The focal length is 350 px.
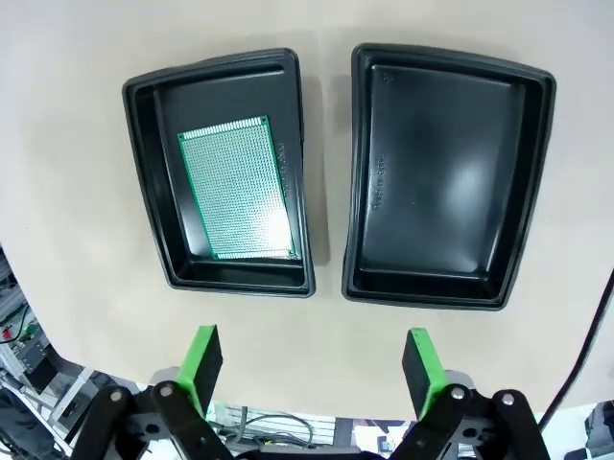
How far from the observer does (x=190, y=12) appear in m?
0.216

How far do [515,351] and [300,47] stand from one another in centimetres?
35.7

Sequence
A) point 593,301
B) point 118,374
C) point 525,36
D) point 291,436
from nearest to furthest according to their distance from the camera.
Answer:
point 525,36 → point 593,301 → point 118,374 → point 291,436

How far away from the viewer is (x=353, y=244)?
0.821 feet

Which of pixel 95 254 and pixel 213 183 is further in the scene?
pixel 95 254

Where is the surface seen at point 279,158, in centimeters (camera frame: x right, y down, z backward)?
(-2.1, -6.3, -26.1)

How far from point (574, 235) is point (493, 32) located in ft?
0.610

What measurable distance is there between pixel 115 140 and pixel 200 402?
0.893 feet

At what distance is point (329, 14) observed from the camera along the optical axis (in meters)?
0.204

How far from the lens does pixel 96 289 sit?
38.2 centimetres

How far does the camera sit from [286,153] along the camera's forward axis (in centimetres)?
25.8

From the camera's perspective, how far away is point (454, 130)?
0.225 m

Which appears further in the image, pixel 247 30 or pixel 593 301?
pixel 593 301

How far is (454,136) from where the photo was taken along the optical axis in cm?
22.7

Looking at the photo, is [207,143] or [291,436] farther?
[291,436]

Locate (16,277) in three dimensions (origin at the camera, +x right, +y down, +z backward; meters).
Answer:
(-0.482, 0.063, -0.423)

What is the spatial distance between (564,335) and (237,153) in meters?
0.379

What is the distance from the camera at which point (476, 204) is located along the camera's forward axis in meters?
0.246

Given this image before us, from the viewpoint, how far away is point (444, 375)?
0.323ft

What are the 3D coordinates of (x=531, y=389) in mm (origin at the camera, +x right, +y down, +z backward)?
(279, 186, -333)

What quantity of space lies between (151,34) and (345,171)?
19.9 cm

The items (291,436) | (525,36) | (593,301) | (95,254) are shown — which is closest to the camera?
(525,36)

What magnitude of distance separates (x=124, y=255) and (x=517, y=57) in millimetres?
412
